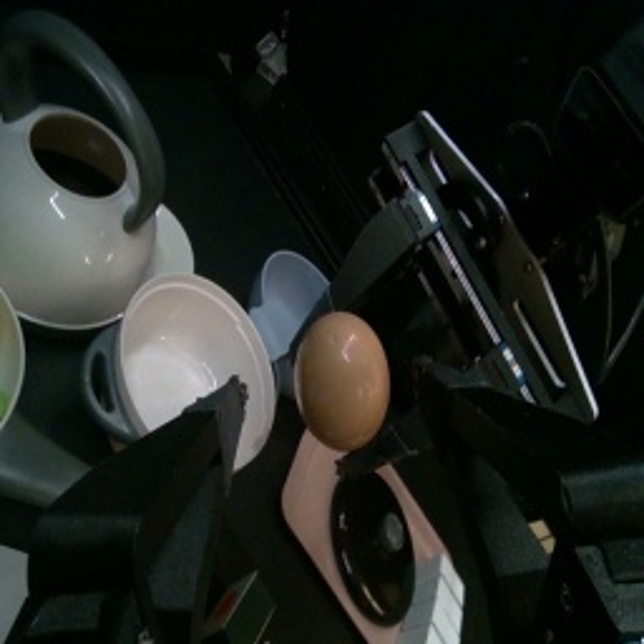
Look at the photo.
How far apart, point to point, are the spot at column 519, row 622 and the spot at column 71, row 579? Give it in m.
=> The distance is about 0.101 meters.
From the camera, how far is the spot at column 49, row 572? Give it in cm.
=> Its depth is about 6.8 centimeters.
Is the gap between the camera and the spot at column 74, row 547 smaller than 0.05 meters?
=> no
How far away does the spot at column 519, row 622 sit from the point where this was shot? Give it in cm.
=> Roughly 9.8 centimeters.
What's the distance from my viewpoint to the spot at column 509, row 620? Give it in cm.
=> Estimated at 9.9 centimeters.
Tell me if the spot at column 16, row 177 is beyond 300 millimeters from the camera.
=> no
